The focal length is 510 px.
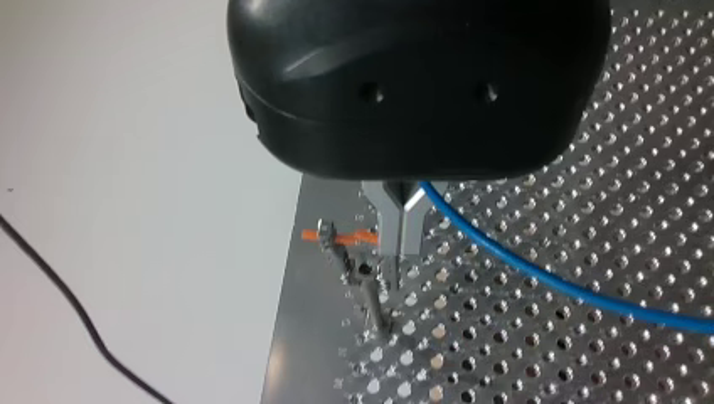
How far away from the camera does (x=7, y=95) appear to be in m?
0.475

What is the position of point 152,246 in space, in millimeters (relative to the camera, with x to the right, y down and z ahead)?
(-160, 22, 390)

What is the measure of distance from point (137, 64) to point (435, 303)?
0.351 m

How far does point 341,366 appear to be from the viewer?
0.339 meters

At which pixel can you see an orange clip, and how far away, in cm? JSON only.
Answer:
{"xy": [344, 239], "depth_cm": 20.5}

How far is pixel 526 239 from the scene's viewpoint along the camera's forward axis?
14.26 inches

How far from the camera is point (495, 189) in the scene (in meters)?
0.382

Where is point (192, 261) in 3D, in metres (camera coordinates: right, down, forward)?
(-0.127, 0.033, 0.382)

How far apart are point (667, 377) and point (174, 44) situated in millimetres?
482

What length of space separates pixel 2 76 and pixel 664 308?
0.594 meters

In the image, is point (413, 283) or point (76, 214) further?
point (76, 214)

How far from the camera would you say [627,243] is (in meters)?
0.356

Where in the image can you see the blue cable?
(541, 275)

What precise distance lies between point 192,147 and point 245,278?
13.0 centimetres

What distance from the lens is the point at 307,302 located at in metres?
0.358

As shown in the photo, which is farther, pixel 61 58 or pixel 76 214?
pixel 61 58

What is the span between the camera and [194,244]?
15.27 inches

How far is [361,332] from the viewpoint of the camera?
0.347 metres

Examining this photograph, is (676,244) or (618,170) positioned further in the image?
(618,170)
